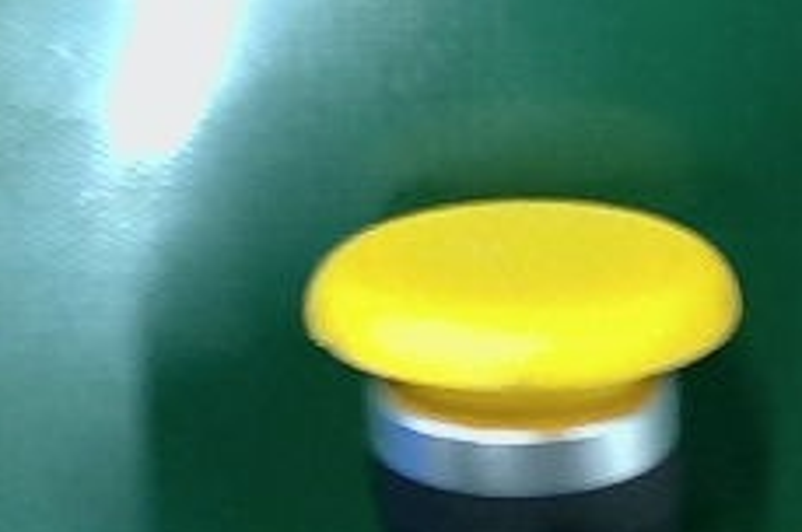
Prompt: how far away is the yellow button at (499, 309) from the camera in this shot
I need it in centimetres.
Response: The depth is 14.6 cm.

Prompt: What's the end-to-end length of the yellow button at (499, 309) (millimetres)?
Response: It's 41 mm long.

